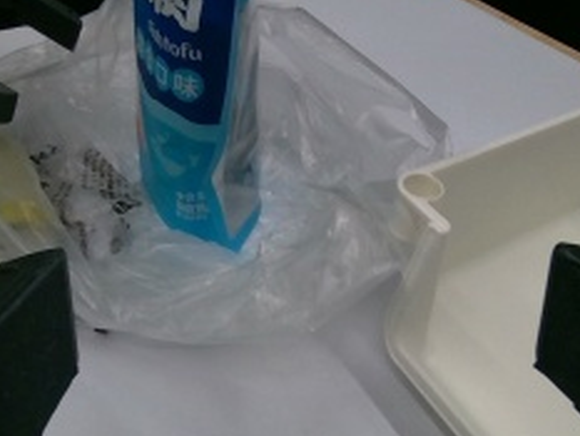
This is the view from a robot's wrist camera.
Which is the closer of the two, pixel (x=16, y=240) or pixel (x=299, y=245)?
A: pixel (x=299, y=245) B: pixel (x=16, y=240)
A
Can you tell how far the pouch located at (x=192, y=83) is from the camera?
A: 40.1 cm B: 13.5 cm C: 23.3 cm D: 7.9 cm
C
Determine whether pixel (x=576, y=369) or the empty white rectangular box located at (x=431, y=198) is closer to the camera.
A: the empty white rectangular box located at (x=431, y=198) B: pixel (x=576, y=369)
B
Report the depth value at pixel (x=145, y=237).
A: 28.9 cm B: 10.4 cm C: 20.5 cm D: 14.6 cm
A
